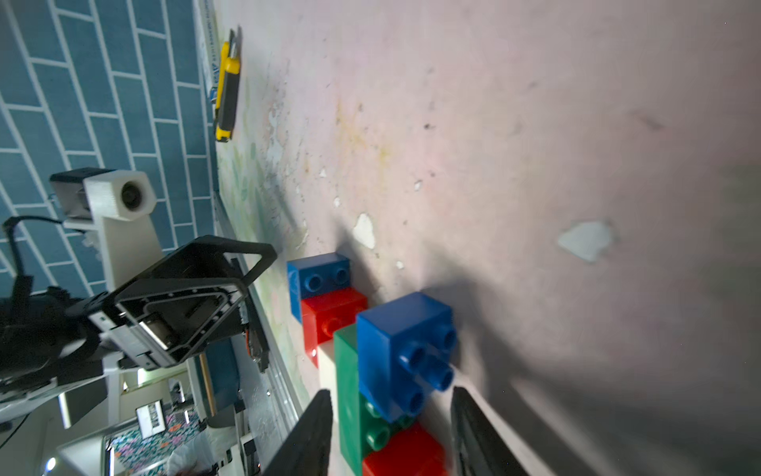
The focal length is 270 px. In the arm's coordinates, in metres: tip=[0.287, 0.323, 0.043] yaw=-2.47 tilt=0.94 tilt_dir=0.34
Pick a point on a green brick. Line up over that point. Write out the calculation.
Green brick: at (346, 391)
Where the gripper would land: (384, 398)
Gap right in the picture ~ -0.024 m
Gap up in the picture ~ -0.011 m, after correcting for the viewing angle (in raw pixels, the point is above the landing spot)
Picture right, in the arm's axes = (cos(yaw), sin(yaw)) = (cos(-2.47), sin(-2.47)) = (-0.783, -0.622)
Picture up, in the arm's axes = (-sin(yaw), cos(yaw)) = (0.622, -0.783)
Move = gap right * picture right + gap up * picture up = -0.024 * (-0.783, -0.622) + (-0.011) * (0.622, -0.783) = (0.012, 0.024) m
New position = tip + move = (0.287, 0.323) + (0.012, 0.024) = (0.299, 0.347) m
Distance to move = sqrt(0.012**2 + 0.024**2) = 0.027 m
Lined up before the move (within 0.02 m)? 0.027 >= 0.02, so no
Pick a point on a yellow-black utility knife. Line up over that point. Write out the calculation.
Yellow-black utility knife: at (228, 91)
Where the gripper would land: (384, 398)
Gap right in the picture ~ -0.304 m
Gap up in the picture ~ 0.167 m
Picture right, in the arm's axes = (cos(yaw), sin(yaw)) = (cos(-2.47), sin(-2.47)) = (-0.783, -0.622)
Picture up, in the arm's axes = (-sin(yaw), cos(yaw)) = (0.622, -0.783)
Move = gap right * picture right + gap up * picture up = -0.304 * (-0.783, -0.622) + 0.167 * (0.622, -0.783) = (0.342, 0.058) m
New position = tip + move = (0.287, 0.323) + (0.342, 0.058) = (0.629, 0.381) m
Distance to move = sqrt(0.342**2 + 0.058**2) = 0.347 m
Lined up before the move (within 0.02 m)? 0.347 >= 0.02, so no
